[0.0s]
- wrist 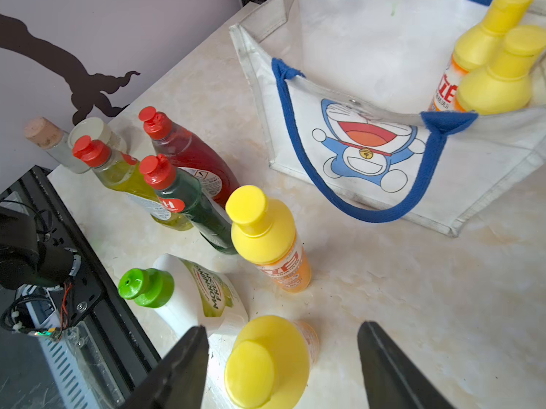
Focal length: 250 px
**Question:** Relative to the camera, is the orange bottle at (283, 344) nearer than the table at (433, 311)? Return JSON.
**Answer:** {"estimate": true}

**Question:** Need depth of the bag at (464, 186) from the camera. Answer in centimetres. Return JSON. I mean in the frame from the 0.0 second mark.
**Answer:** {"estimate_cm": 27.5}

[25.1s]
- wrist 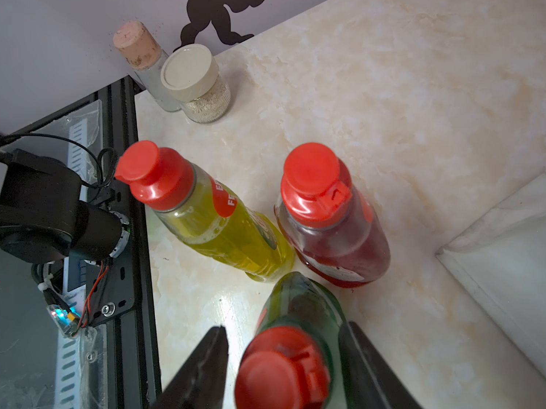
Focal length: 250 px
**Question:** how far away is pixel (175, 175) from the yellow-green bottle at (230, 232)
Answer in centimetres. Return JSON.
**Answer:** {"estimate_cm": 4.9}

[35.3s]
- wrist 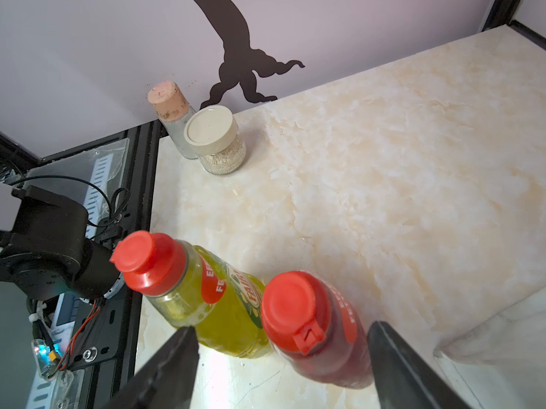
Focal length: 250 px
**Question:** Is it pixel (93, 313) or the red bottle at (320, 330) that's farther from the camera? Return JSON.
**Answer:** {"estimate": "pixel (93, 313)"}

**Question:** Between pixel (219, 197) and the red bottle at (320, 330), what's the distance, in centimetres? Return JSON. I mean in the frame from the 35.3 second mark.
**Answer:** {"estimate_cm": 32.2}

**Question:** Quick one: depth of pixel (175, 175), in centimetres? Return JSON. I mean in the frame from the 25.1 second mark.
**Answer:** {"estimate_cm": 12.3}

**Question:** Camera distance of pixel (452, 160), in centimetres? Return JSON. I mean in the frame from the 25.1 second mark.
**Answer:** {"estimate_cm": 27.8}

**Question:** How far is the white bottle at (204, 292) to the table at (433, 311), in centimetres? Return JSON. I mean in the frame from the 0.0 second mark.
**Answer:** {"estimate_cm": 29.6}

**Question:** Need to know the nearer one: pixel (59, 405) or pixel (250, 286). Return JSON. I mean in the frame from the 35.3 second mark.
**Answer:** {"estimate": "pixel (250, 286)"}

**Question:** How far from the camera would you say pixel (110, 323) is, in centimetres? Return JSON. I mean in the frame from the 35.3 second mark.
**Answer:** {"estimate_cm": 31.8}

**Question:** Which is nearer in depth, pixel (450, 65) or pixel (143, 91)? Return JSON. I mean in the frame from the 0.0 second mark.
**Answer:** {"estimate": "pixel (450, 65)"}

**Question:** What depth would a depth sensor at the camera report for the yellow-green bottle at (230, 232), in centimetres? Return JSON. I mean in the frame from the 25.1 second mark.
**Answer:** {"estimate_cm": 15.5}

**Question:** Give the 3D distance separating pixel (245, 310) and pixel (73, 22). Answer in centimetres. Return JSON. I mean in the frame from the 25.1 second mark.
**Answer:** {"estimate_cm": 50.1}

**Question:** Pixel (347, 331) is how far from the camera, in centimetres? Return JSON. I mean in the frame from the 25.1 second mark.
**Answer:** {"estimate_cm": 8.7}

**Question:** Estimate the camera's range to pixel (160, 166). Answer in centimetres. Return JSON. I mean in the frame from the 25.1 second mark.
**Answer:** {"estimate_cm": 11.8}

